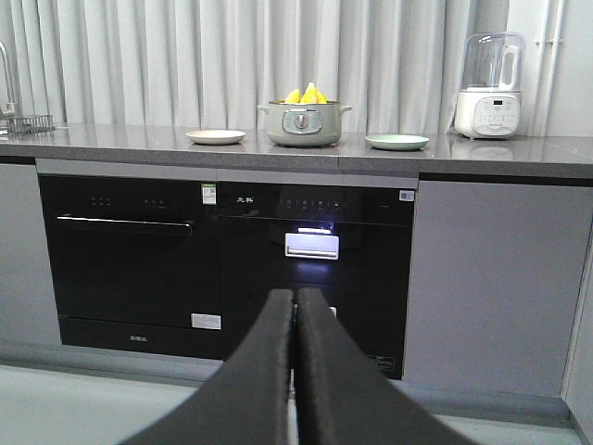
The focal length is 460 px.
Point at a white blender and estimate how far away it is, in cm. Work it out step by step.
Position in the image: (488, 101)
Endpoints: (485, 137), (492, 34)
Apparent size = √((492 - 485)² + (137 - 34)²) = 103 px
True size ≈ 35.7 cm
Distance = focal length × true size / apparent size = 460 × 35.7 / 103 = 159.4 cm
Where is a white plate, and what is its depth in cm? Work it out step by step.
Position in the image: (200, 136)
Endpoints: (188, 137), (243, 137)
Apparent size = 243 - 188 = 55 px
True size ≈ 17.4 cm
Distance = focal length × true size / apparent size = 460 × 17.4 / 55 = 145.5 cm
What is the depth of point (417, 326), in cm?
141.2
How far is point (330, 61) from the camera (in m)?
1.817
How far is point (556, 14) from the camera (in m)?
1.655
